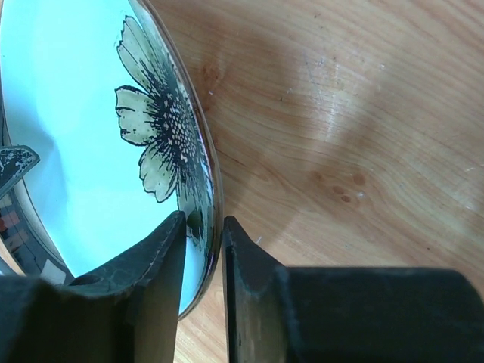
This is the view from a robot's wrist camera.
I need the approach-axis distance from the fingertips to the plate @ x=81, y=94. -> 7.6 centimetres.
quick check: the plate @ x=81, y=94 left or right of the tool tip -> Left.
